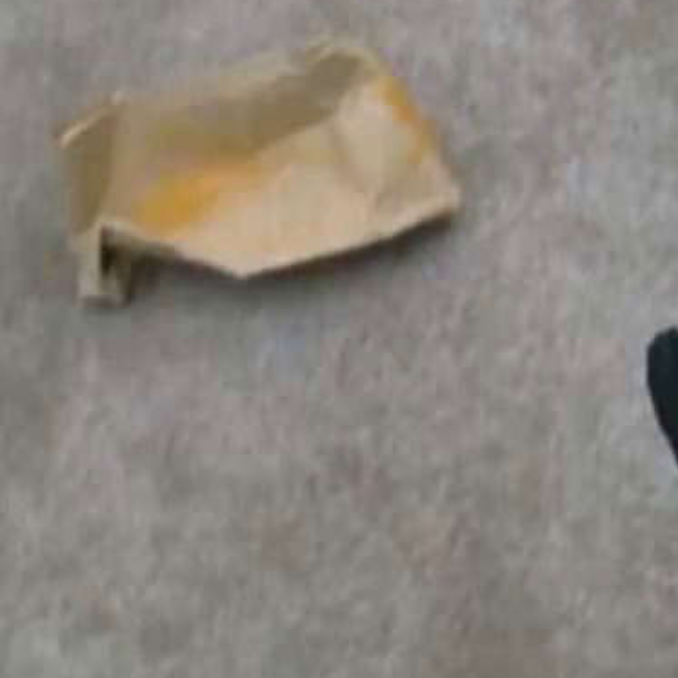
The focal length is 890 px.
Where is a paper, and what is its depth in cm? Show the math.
Position in the image: (253, 173)
Endpoints: (68, 217), (430, 122)
Apparent size = √((430 − 68)² + (217 − 122)²) = 374 px
True size ≈ 16.2 cm
Depth = focal length × true size ÷ apparent size = 890 × 16.2 ÷ 374 = 38.6 cm
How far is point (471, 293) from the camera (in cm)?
35.9
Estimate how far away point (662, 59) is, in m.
0.381
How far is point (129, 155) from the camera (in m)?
0.391
